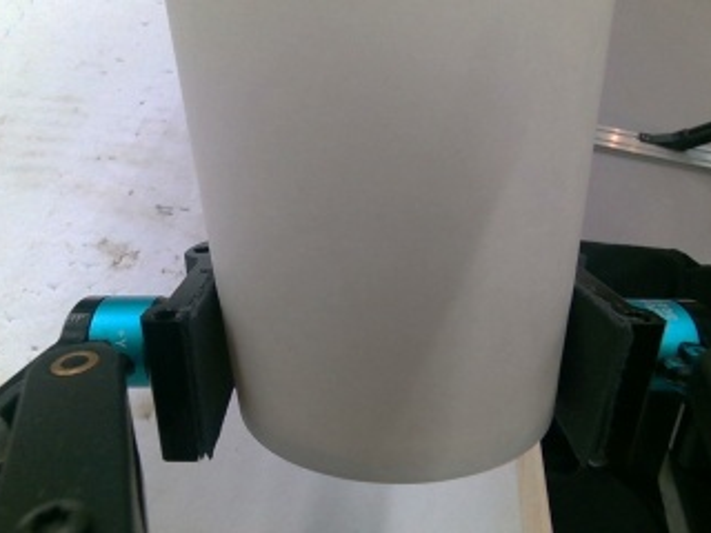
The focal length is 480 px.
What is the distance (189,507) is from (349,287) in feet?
0.455

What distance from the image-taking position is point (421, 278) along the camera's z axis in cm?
6.2

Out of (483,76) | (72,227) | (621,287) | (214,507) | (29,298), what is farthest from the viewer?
(621,287)

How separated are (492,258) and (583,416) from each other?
1.25 inches

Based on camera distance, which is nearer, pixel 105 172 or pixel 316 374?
pixel 316 374

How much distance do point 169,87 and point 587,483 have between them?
35.8cm

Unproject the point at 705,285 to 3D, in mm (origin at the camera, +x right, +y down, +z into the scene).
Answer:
(255, 14, 361)

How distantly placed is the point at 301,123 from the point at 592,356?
55 mm

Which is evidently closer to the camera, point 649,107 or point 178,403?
point 178,403

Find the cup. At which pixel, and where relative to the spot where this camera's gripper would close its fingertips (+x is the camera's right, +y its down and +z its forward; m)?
(387, 223), offset (-0.001, -0.013, -0.054)

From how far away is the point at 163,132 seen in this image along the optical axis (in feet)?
0.852

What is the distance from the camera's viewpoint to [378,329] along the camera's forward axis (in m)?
0.065

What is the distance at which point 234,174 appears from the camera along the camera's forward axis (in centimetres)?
6.3

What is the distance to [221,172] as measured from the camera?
0.064 meters

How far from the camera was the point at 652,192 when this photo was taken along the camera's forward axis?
1157mm

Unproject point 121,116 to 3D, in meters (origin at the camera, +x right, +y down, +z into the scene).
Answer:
(-0.131, -0.084, 0.263)

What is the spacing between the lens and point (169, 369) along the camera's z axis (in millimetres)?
70

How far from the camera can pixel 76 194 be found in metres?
0.229
